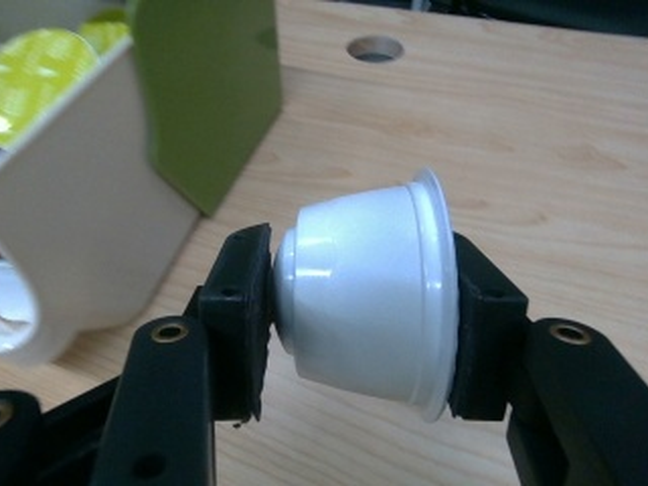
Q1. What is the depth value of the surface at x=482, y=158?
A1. About 29.3 centimetres

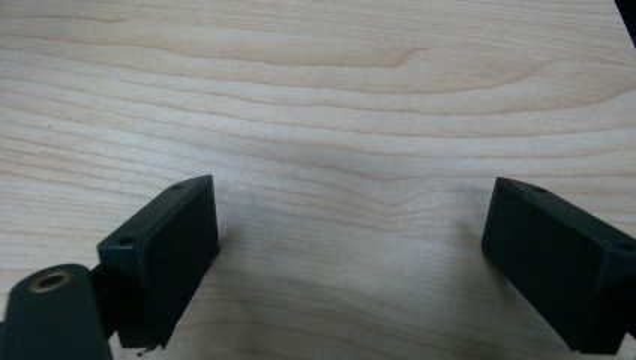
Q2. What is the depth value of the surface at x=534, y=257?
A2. About 7.2 centimetres

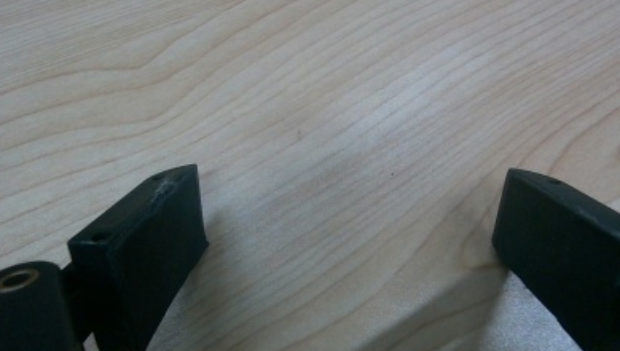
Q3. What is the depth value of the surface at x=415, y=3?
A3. About 14.2 centimetres

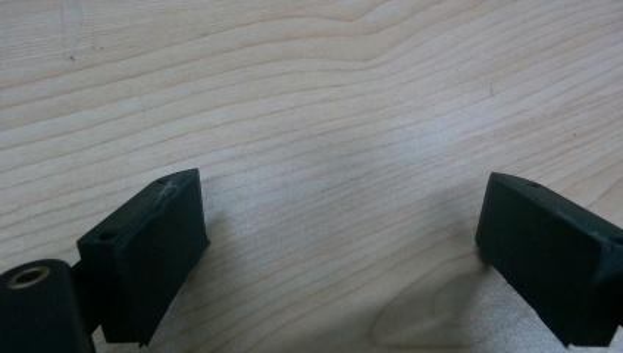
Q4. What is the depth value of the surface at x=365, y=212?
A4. About 10.3 centimetres

